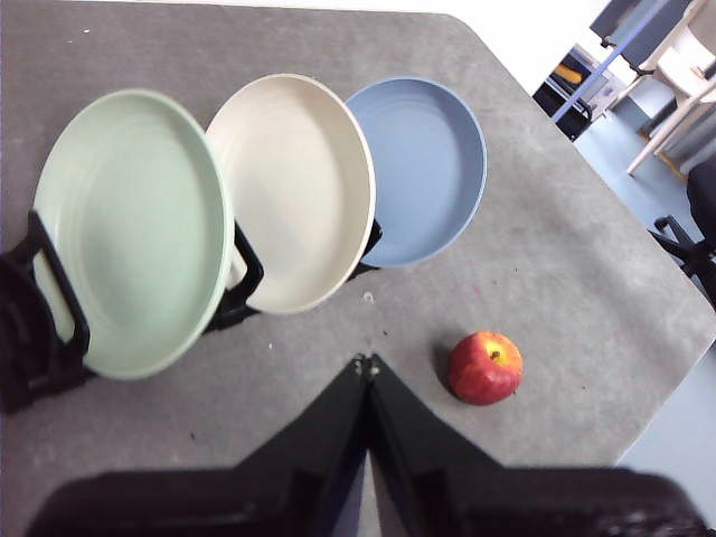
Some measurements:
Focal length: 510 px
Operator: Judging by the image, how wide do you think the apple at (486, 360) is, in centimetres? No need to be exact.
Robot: 7 cm wide.
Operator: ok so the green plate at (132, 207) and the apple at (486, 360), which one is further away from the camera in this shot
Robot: That's the apple.
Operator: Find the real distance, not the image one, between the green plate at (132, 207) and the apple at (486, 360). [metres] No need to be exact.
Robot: Approximately 0.35 m.
